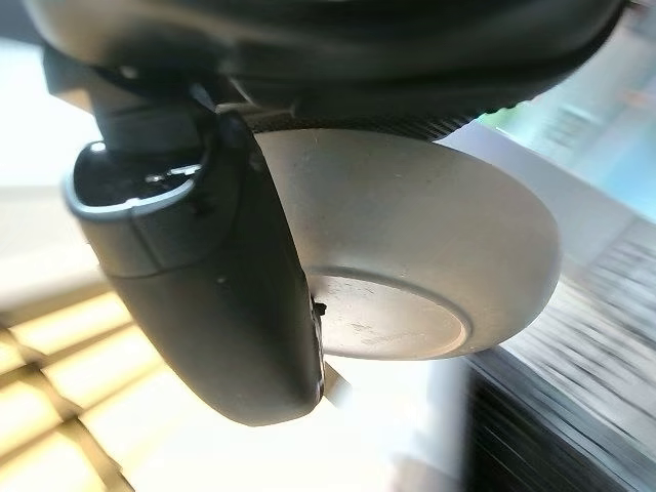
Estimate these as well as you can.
Question: Depth comparison between the spot at pixel <466, 199> and the spot at pixel <226, 273>: which is farther?
Answer: The spot at pixel <466, 199>.

Question: Depth comparison between the spot at pixel <361, 207> and the spot at pixel <417, 88>: which is farther?
Answer: The spot at pixel <361, 207>.

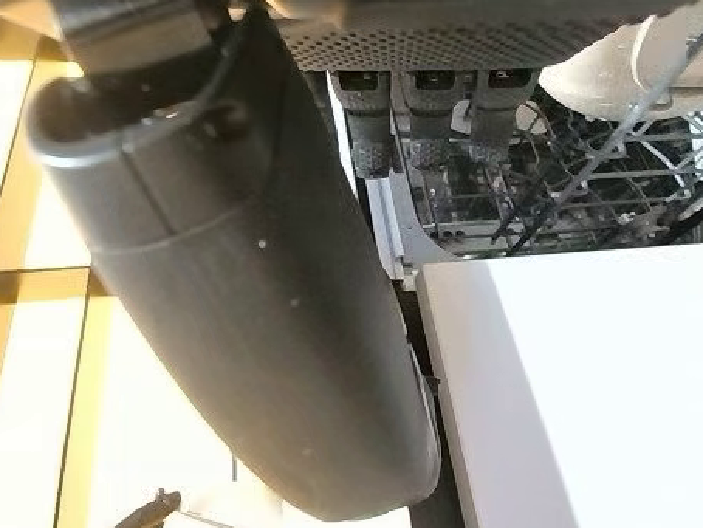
Question: Depth comparison between the spot at pixel <562, 449> and the spot at pixel <24, 409>: which is farther?
Answer: The spot at pixel <24, 409>.

Question: Depth comparison between the spot at pixel <332, 517> and the spot at pixel <691, 369>: which is farther?
Answer: The spot at pixel <691, 369>.

